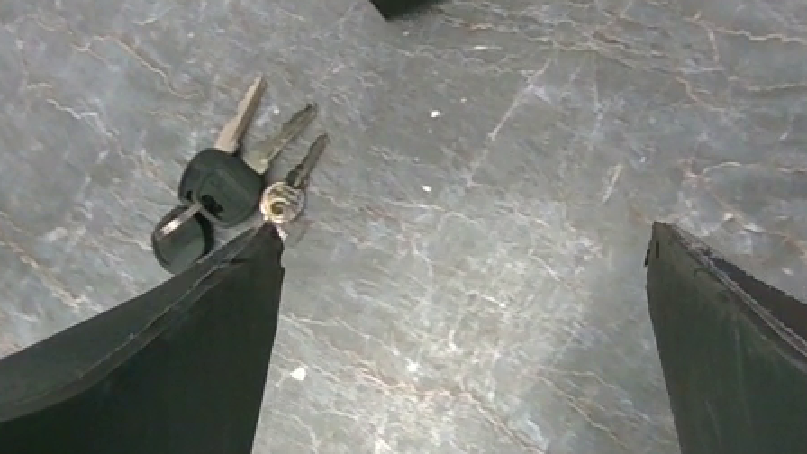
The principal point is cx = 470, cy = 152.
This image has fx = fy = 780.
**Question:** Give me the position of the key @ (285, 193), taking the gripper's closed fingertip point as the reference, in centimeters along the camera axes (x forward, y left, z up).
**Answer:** (12.4, 6.4, 0.3)

